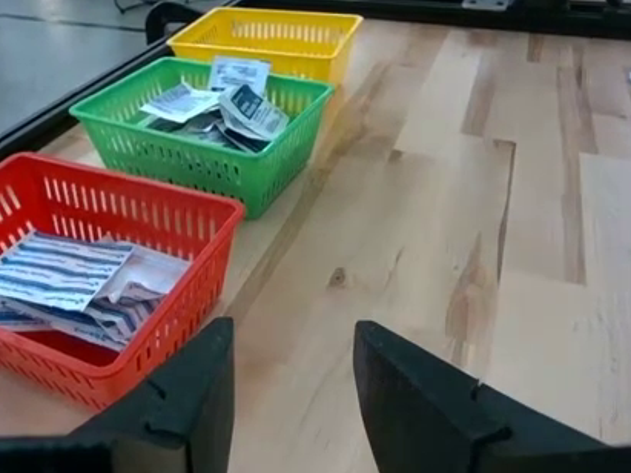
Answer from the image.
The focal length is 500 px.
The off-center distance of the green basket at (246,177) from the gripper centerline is 1.5 centimeters left.
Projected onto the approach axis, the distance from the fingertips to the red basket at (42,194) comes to 19.6 centimeters.
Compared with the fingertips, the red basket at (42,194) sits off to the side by 13.8 centimeters left.
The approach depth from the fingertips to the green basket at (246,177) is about 20.8 centimeters.
